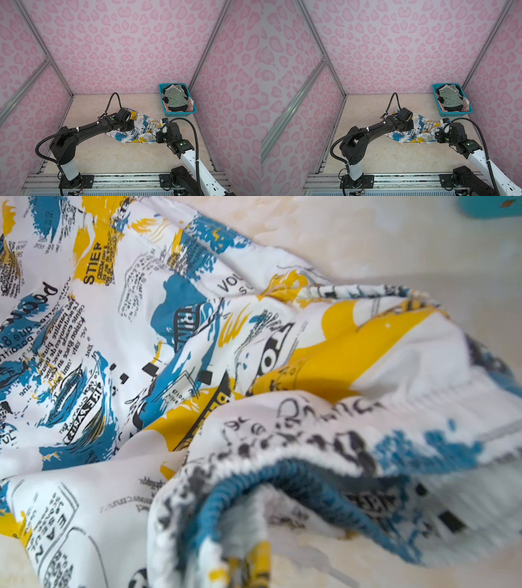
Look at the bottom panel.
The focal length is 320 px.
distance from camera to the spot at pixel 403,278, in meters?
0.245
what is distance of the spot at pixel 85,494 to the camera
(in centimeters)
11.5
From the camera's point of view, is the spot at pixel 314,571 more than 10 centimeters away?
Yes.
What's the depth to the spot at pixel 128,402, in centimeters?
20.3
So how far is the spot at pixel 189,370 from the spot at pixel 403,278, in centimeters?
16.0
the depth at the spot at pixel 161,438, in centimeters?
17.8
